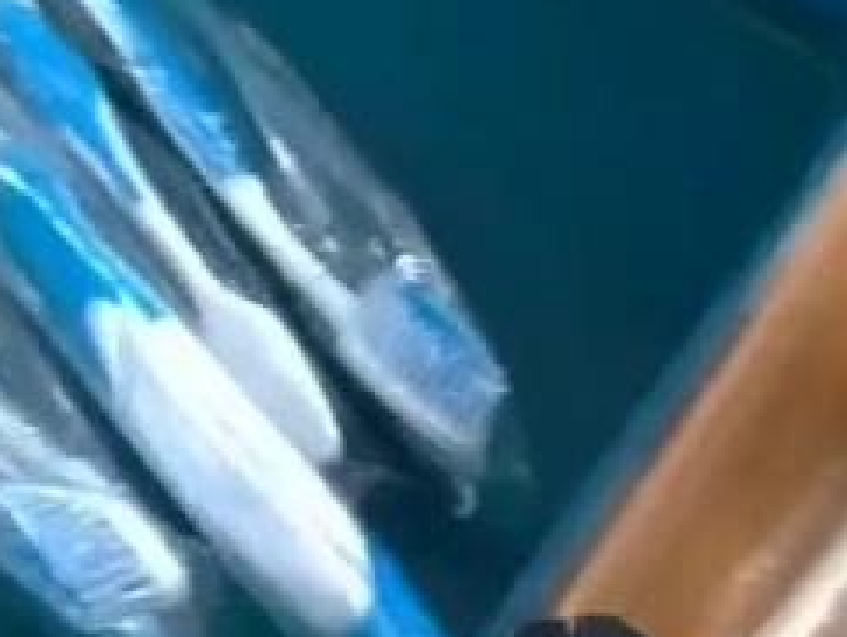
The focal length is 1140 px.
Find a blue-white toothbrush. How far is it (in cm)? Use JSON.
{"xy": [260, 502], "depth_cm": 17.5}
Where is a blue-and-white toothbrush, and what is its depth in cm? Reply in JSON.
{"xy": [285, 169], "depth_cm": 19.7}
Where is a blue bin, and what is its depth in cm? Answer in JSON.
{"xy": [593, 61], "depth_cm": 20.1}
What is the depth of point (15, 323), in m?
0.193
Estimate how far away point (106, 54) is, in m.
0.205
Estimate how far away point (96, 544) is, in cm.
16.1
